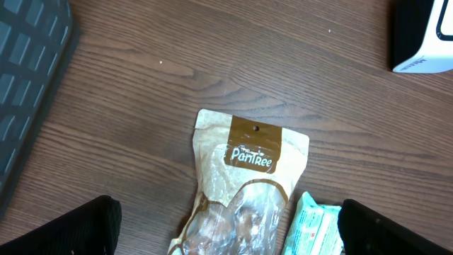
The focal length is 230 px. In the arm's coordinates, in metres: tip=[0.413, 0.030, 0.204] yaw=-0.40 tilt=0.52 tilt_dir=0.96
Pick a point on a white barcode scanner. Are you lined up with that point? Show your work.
White barcode scanner: pixel (423, 16)
Going straight down, the gripper lands at: (208, 163)
Gap right in the picture ≈ 0.257 m
Gap up in the picture ≈ 0.179 m
Picture right, in the arm's axes = (cos(yaw), sin(yaw)) = (cos(-0.40), sin(-0.40)) = (0.921, -0.389)
Picture up, in the arm's axes = (-sin(yaw), cos(yaw)) = (0.389, 0.921)
Move = gap right × picture right + gap up × picture up = 0.257 × (0.921, -0.389) + 0.179 × (0.389, 0.921) = (0.306, 0.065) m
New position = tip + move = (0.413, 0.030) + (0.306, 0.065) = (0.719, 0.095) m
Length of the move = √(0.306² + 0.065²) = 0.313 m
Lined up (within 0.02 m)? 0.313 ≥ 0.02, so no
